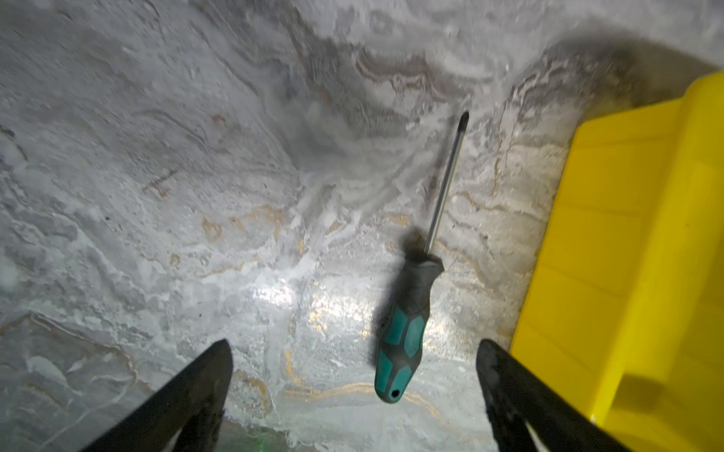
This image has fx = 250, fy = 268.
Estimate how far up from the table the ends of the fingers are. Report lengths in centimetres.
About 10.3 cm
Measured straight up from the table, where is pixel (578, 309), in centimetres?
About 4.8 cm
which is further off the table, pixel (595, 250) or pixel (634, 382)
Pixel (595, 250)
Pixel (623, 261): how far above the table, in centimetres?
About 6.4 cm
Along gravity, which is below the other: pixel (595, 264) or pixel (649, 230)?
Pixel (595, 264)
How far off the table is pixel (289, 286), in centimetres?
About 0.0 cm
